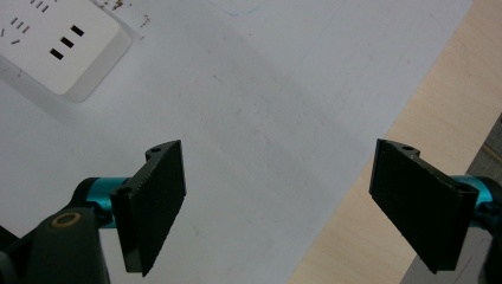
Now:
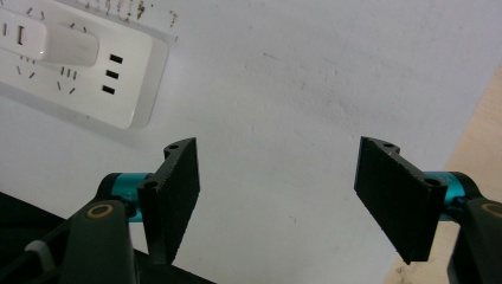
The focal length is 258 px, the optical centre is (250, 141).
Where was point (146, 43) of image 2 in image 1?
[112, 28]
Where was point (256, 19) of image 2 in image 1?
[215, 47]
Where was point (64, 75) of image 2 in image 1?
[14, 25]
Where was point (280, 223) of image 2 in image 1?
[182, 232]
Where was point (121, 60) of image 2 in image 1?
[81, 34]
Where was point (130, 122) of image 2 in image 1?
[67, 90]
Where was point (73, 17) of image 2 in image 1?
out of view
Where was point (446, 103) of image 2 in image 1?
[344, 159]
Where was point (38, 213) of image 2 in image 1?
out of view
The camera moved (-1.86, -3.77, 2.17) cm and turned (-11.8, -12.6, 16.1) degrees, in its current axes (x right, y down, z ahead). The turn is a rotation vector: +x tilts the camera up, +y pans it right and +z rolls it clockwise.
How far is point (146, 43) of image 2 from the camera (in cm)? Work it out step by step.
Match in image 1: (112, 28)
Lens distortion: small
With the camera's turn undone = (112, 28) rotated by (11.8, 12.6, -16.1) degrees = (136, 11)
Shift in y = 11 - 43 = -32 px
Pixels from centre = 11 - 141 = -130 px
Depth = (focal length * move down - pixels from centre * move ahead) / shift = (258 * (-3.77) - (-130) * 2.17) / (-32) = (-972.66 - (-282.1)) / (-32) = -690.56 / (-32) = 21.6 cm
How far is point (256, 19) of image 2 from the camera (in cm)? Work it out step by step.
Match in image 1: (215, 47)
Lens distortion: small
With the camera's turn undone = (215, 47) rotated by (11.8, 12.6, -16.1) degrees = (236, -9)
Shift in y = -9 - 19 = -28 px
Pixels from centre = -9 - 141 = -150 px
Depth = (focal length * move down - pixels from centre * move ahead) / shift = (258 * (-3.77) - (-150) * 2.17) / (-28) = (-972.66 - (-325.5)) / (-28) = -647.16 / (-28) = 23.1 cm
